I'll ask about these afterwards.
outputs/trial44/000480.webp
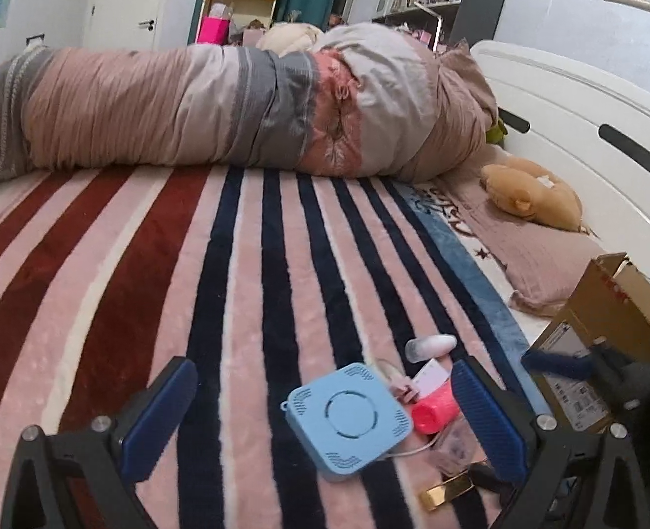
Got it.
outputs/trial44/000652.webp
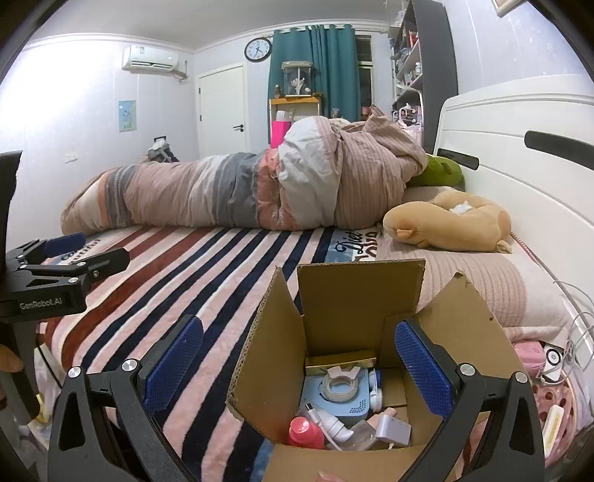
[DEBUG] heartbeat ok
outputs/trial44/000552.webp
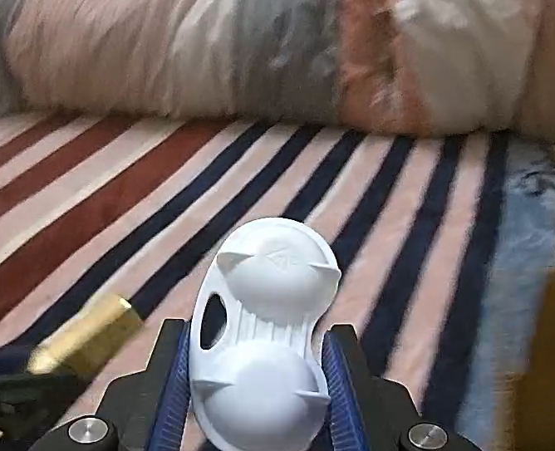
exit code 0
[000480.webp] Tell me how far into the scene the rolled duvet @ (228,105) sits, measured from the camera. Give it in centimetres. 44.9 centimetres
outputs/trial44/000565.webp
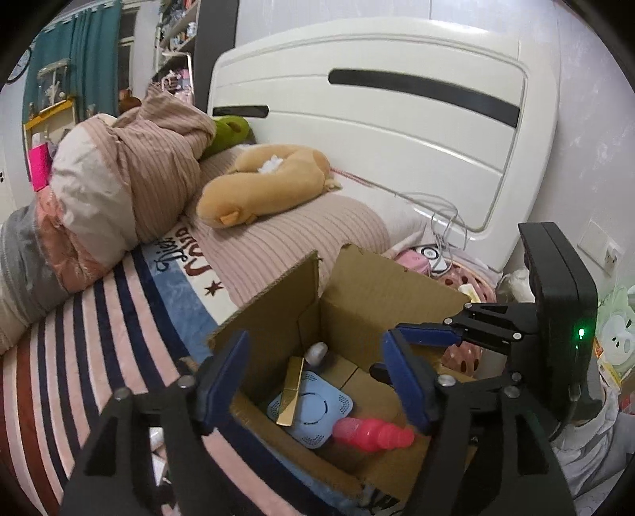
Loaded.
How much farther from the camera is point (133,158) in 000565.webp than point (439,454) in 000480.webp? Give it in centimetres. 17.0 centimetres
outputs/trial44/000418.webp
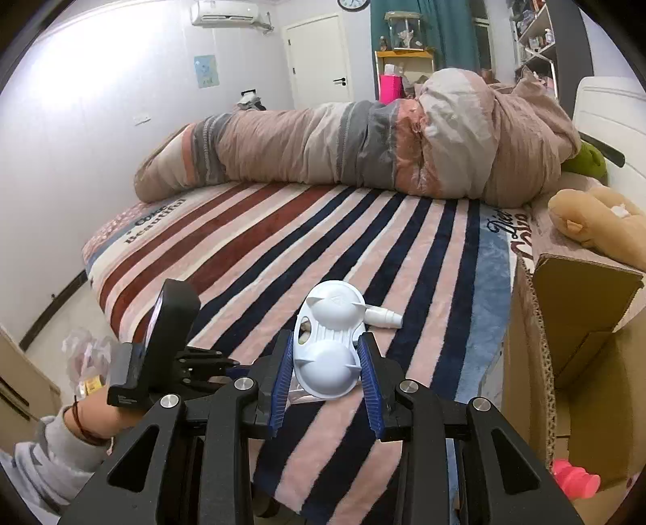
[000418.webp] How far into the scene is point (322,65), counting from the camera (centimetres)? 237.0 centimetres
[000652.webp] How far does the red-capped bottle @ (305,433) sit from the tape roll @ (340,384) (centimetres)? 11.9 centimetres
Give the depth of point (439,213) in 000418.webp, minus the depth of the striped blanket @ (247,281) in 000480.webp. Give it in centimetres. 19.8 centimetres
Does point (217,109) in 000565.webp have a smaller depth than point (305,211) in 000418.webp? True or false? false
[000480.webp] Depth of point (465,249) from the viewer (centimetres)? 52.3 centimetres
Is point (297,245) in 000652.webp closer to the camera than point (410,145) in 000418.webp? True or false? false
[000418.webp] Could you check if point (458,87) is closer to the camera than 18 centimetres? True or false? false
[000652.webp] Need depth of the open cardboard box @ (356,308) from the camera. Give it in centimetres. 23.6 centimetres
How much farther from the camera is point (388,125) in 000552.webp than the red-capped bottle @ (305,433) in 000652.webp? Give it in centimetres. 55.7 centimetres
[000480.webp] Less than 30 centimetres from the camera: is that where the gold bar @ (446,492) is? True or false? true
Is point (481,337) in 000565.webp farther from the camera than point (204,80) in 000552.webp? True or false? false
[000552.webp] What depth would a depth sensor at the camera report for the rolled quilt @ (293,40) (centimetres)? 64.8 centimetres
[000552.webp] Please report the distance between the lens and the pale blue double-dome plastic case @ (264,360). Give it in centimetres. 11.7 centimetres
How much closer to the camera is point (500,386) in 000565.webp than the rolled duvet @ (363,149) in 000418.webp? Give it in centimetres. 46.7 centimetres
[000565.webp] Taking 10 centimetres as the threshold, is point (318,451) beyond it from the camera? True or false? true
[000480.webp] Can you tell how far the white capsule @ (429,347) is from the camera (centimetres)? 29.8 centimetres
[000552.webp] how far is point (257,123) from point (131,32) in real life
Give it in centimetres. 23.5 centimetres
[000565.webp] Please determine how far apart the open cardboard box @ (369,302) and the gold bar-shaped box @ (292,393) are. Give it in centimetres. 13.6 centimetres
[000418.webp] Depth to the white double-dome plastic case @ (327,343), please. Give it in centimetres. 11.9 centimetres
